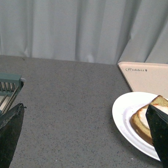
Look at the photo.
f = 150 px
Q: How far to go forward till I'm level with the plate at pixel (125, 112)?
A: 24 centimetres
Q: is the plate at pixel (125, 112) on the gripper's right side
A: yes
